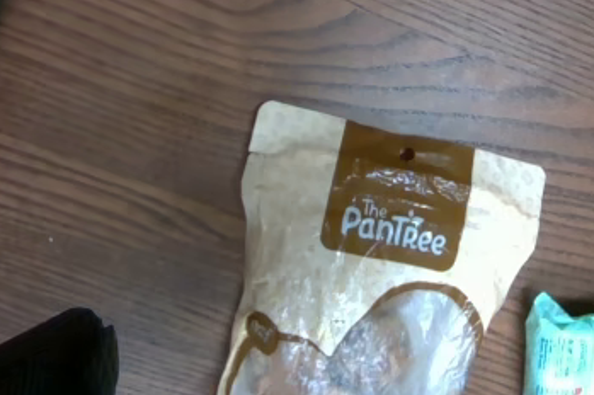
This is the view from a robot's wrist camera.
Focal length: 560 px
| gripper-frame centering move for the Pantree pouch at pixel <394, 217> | 10 millimeters to the right / 77 millimeters down |
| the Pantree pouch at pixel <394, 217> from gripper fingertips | 175 millimeters |
